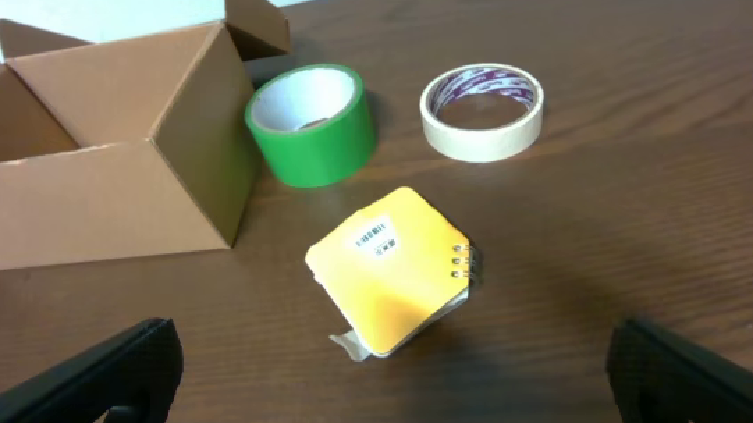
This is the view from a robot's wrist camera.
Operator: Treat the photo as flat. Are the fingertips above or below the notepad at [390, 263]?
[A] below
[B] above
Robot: [A] below
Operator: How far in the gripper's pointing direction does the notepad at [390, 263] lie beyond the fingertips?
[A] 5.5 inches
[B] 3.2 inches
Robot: [A] 5.5 inches
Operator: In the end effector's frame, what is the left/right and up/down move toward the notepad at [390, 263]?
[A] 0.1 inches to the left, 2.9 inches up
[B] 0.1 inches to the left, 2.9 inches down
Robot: [B] 0.1 inches to the left, 2.9 inches down
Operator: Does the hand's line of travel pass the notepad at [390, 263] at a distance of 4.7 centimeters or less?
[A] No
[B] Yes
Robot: [A] No
